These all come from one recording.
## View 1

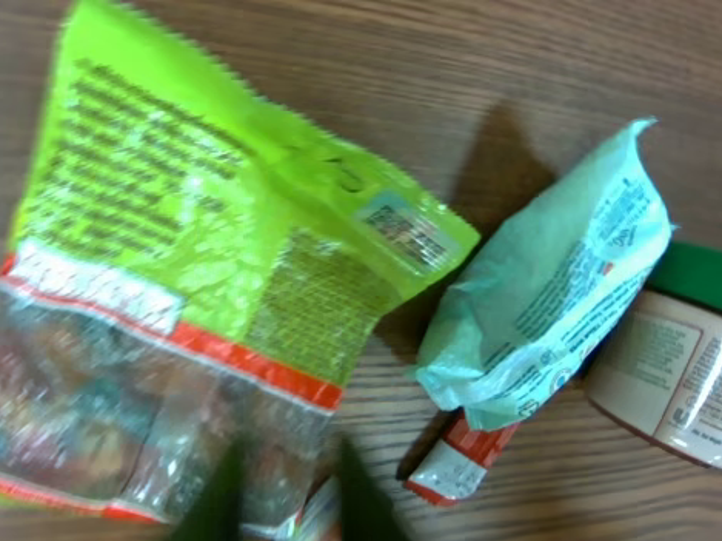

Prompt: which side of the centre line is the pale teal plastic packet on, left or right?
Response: right

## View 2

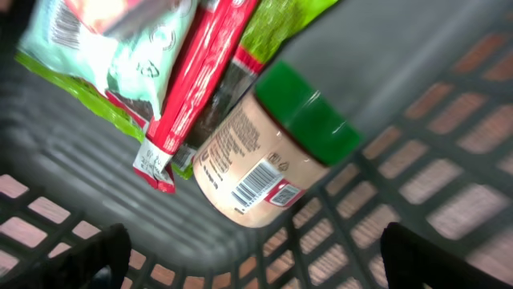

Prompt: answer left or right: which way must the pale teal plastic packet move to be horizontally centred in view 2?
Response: right

